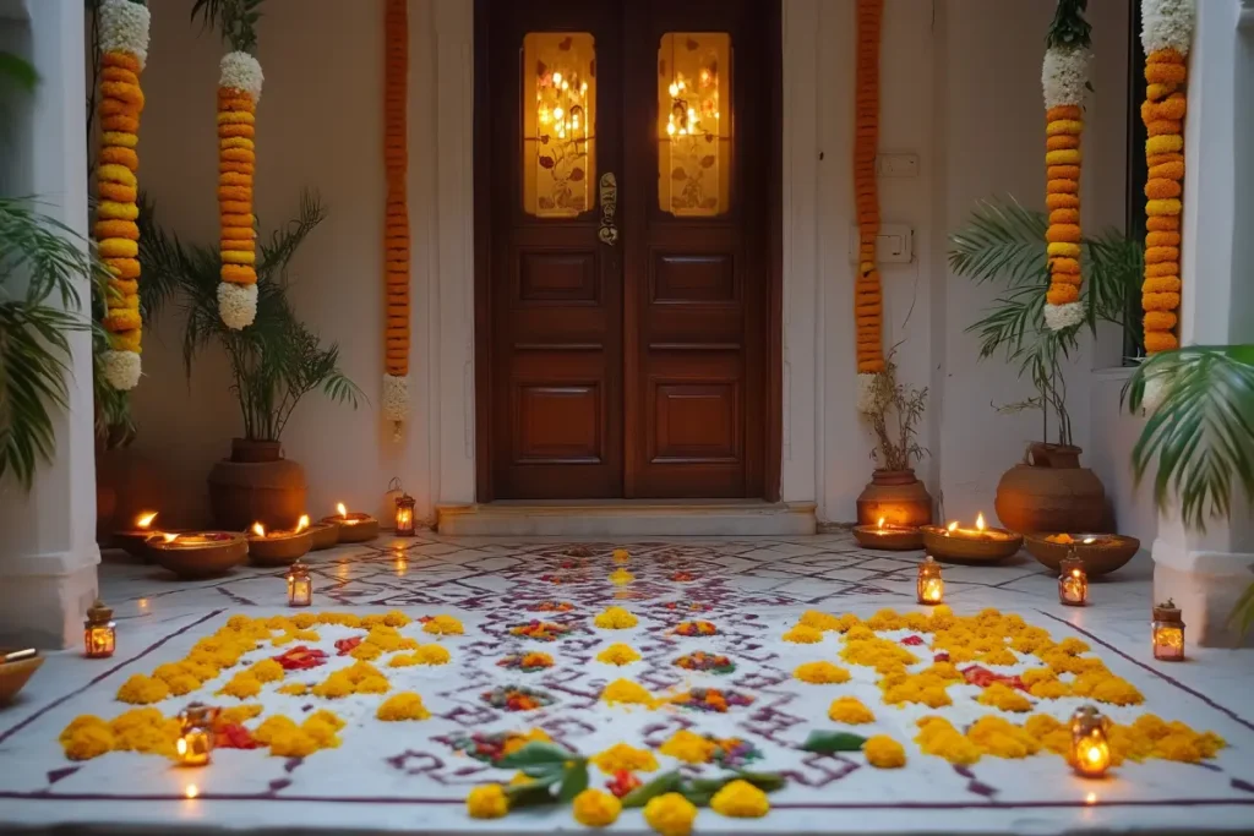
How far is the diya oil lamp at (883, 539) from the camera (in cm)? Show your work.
Edges: (853, 535), (923, 539)
Real size: about 31.8 cm
Size in the image = sqrt((923 - 853)^2 + (539 - 535)^2) = 70 px
Focal length: about 1110 px
Depth = focal length * real size / size in the image = 1110 * 31.8 / 70 = 504.3 cm
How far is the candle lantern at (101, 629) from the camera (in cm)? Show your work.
Edges: (100, 600), (99, 658)
Real size: about 16.1 cm
Size in the image = sqrt((100 - 99)^2 + (658 - 600)^2) = 58 px
Depth = focal length * real size / size in the image = 1110 * 16.1 / 58 = 308.1 cm
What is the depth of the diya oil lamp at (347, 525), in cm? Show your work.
Edges: (326, 517), (375, 538)
Real size: about 25.2 cm
Size in the image = sqrt((375 - 326)^2 + (538 - 517)^2) = 53 px
Depth = focal length * real size / size in the image = 1110 * 25.2 / 53 = 527.8 cm
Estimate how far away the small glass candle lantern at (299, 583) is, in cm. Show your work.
Edges: (297, 560), (301, 607)
Real size: about 15.7 cm
Size in the image = sqrt((301 - 297)^2 + (607 - 560)^2) = 47 px
Depth = focal length * real size / size in the image = 1110 * 15.7 / 47 = 370.8 cm
